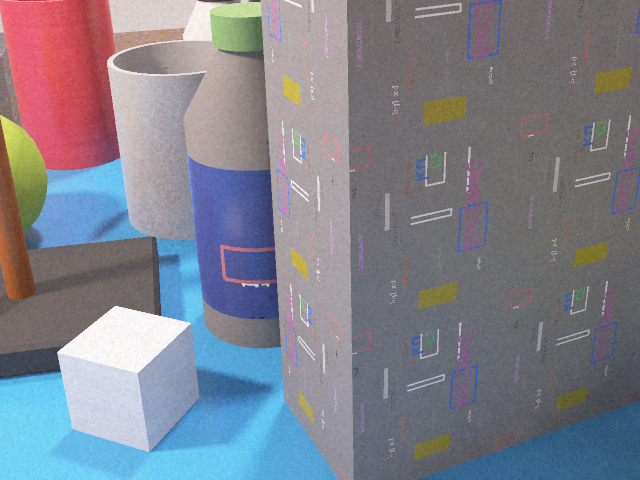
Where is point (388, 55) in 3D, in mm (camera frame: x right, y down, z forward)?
(18, -49, 223)

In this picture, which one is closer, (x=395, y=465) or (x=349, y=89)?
(x=349, y=89)

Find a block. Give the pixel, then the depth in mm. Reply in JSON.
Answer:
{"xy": [130, 377], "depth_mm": 299}

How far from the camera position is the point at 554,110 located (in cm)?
25.4

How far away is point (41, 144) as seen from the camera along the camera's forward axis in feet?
1.858

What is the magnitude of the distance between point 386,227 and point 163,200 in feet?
0.789

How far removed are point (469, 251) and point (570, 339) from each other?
6.4 cm

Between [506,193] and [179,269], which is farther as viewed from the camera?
[179,269]

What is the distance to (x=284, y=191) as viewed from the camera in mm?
284

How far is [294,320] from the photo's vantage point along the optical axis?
0.994ft

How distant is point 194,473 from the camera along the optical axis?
0.301 m

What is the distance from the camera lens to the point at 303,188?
0.267 metres

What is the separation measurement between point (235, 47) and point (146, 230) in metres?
0.176

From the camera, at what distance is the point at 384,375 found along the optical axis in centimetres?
26.8

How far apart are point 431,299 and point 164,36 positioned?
4625 mm

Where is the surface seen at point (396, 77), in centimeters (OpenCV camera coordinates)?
(2.0, -4.3, 22.6)

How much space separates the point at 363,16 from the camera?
21.5 centimetres

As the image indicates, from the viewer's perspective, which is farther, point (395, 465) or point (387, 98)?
point (395, 465)
